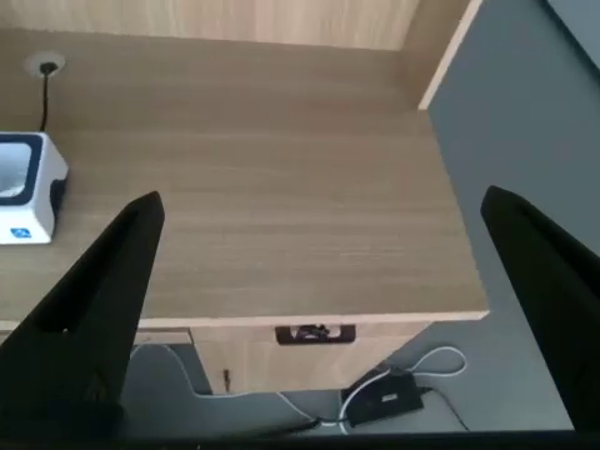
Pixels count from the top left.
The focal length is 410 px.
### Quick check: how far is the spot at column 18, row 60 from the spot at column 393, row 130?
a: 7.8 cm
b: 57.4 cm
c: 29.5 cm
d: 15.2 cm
b

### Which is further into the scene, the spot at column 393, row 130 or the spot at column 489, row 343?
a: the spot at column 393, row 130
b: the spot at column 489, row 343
b

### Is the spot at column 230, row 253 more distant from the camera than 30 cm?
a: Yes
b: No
a

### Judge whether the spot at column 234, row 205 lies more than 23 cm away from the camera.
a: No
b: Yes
b

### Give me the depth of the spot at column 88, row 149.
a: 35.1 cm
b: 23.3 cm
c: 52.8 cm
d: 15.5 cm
c

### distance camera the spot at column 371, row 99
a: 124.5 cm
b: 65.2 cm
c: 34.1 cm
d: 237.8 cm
b

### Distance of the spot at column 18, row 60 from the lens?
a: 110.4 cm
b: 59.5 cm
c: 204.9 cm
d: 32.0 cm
b

